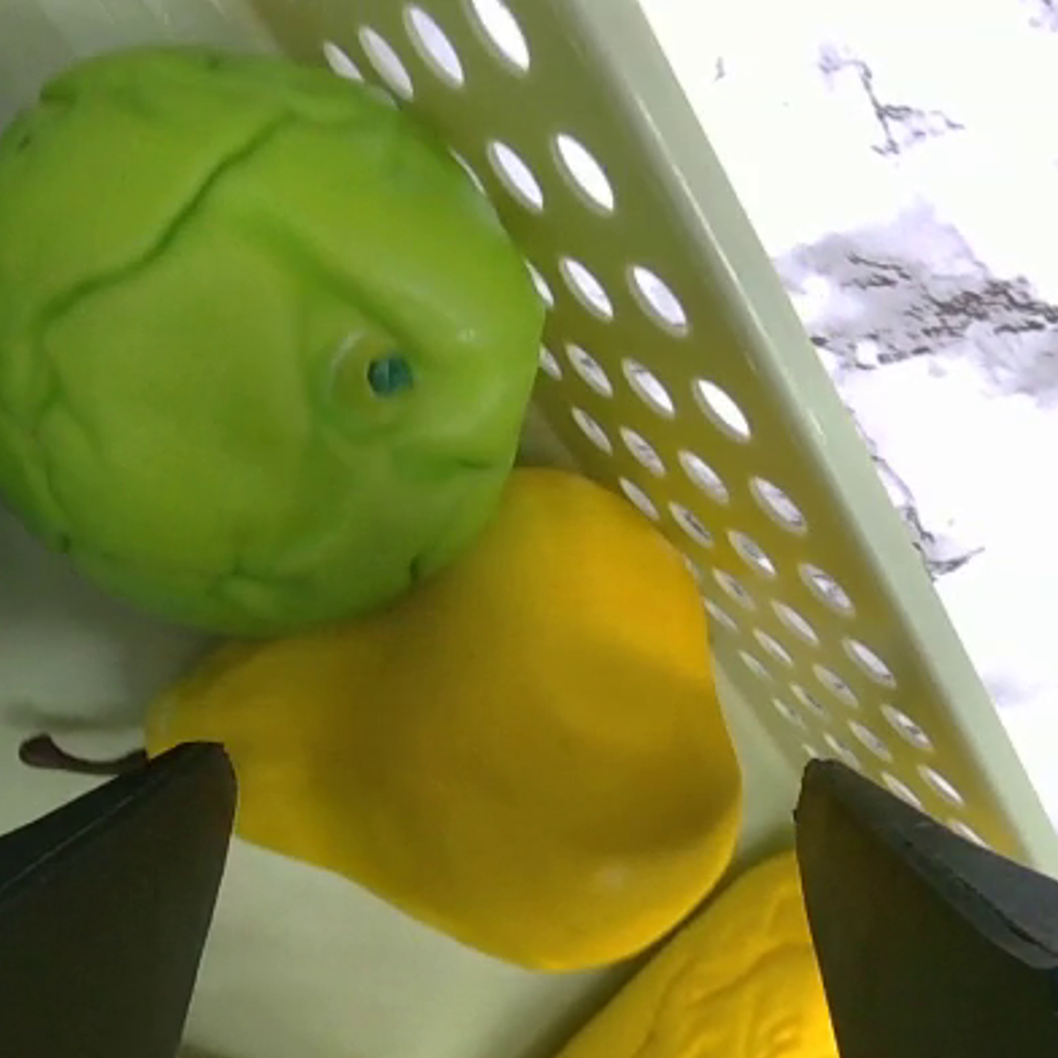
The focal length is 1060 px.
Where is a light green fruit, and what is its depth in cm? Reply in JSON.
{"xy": [238, 317], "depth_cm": 9.6}
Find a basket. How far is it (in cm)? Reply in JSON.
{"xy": [684, 390], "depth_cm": 12.1}
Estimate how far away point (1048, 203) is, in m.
0.210
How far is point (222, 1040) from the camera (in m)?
0.207
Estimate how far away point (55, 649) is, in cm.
16.4
